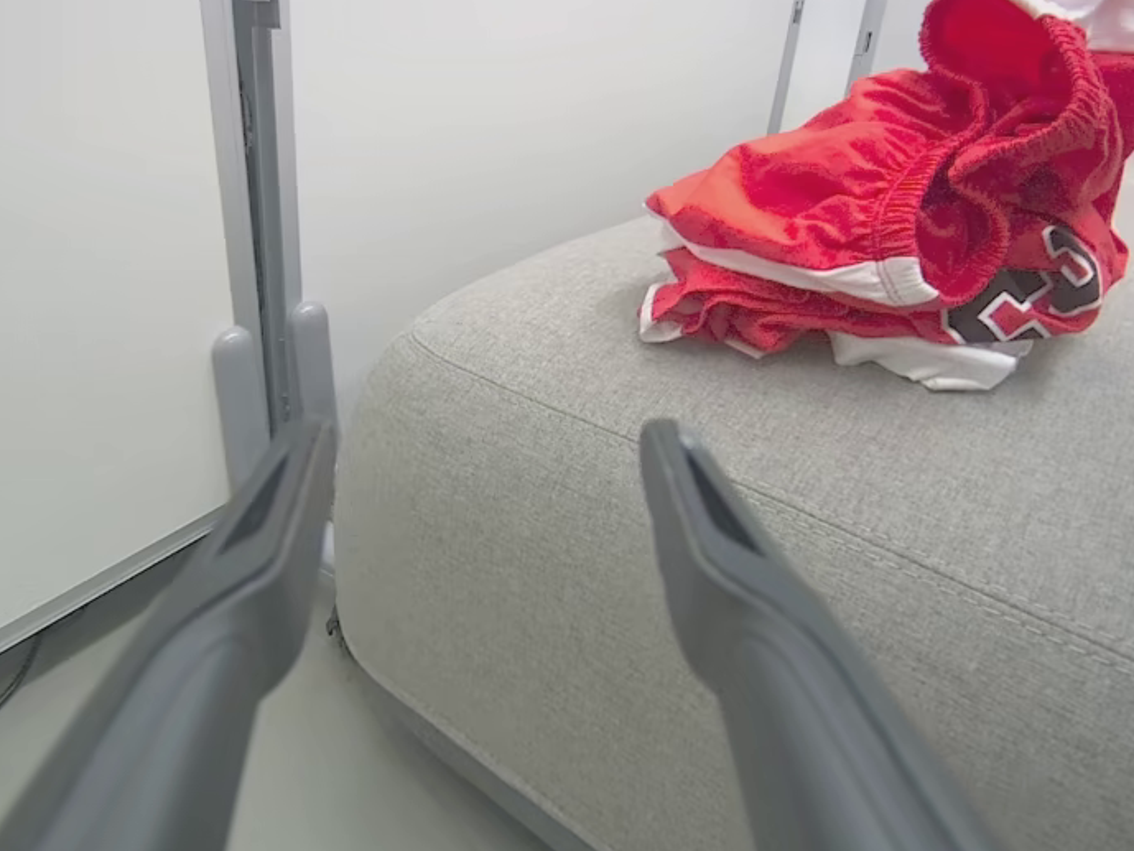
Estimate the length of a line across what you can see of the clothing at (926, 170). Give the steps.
Physical span ≈ 14.1 cm
Edges: (861, 78), (1044, 337)
Apparent span = √((1044 − 861)² + (337 − 78)²) = 317 px
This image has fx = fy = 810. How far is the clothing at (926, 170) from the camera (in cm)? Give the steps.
Distance from the camera = focal length × physical span / apparent span = 810 × 14.1 / 317 = 36.0 cm
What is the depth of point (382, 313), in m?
0.812
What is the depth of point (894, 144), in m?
0.346
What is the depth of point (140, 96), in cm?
54.0
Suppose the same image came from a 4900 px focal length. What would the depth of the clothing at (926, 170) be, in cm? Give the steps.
Distance from the camera = focal length × physical span / apparent span = 4900 × 14.1 / 317 = 217.9 cm
